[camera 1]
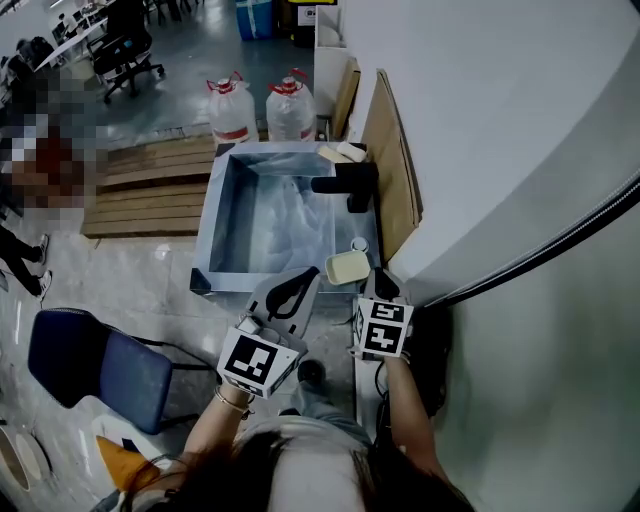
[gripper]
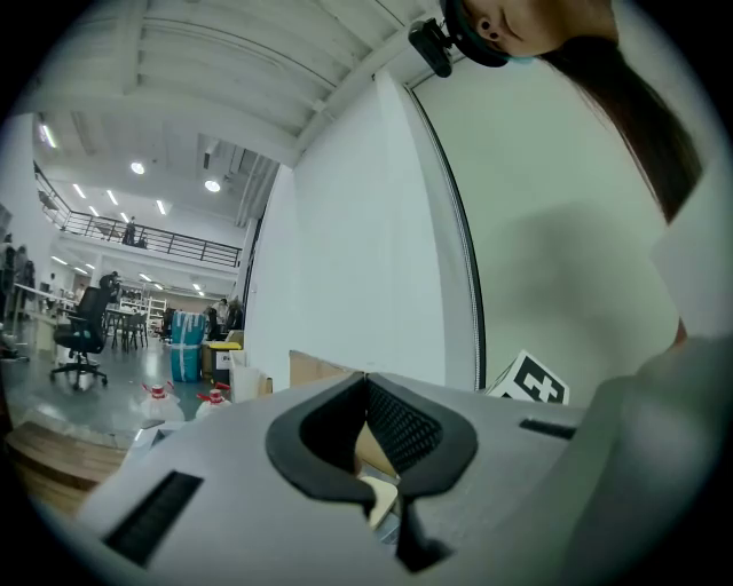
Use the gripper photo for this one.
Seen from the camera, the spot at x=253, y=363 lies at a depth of 1.5m.
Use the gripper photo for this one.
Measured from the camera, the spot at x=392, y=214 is 0.4m away.
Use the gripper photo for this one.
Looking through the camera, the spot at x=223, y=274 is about 5.2m away.
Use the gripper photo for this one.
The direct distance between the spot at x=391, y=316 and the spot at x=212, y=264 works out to 7.2m.
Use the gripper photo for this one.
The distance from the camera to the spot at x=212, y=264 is 4.9m.
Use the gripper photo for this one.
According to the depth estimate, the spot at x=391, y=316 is 0.4m from the camera.
